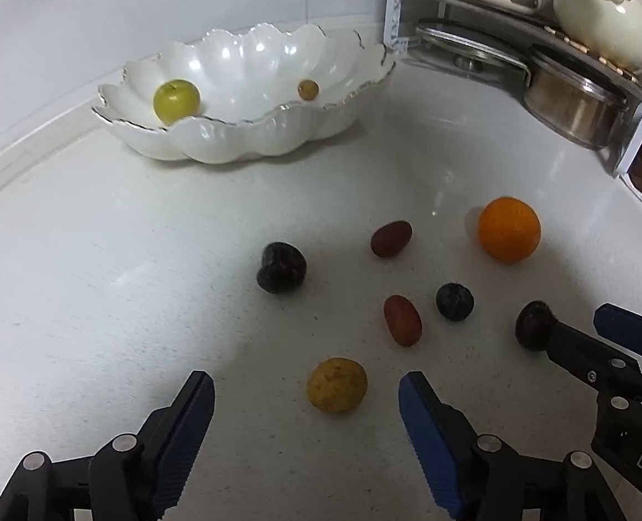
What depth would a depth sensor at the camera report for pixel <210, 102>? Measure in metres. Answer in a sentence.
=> It's 0.336 meters away.
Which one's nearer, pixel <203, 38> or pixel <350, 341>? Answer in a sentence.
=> The nearer one is pixel <350, 341>.
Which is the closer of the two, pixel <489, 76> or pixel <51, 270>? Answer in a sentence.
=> Pixel <51, 270> is nearer.
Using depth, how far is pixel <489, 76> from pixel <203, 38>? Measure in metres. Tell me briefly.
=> Looks like 0.451 meters.
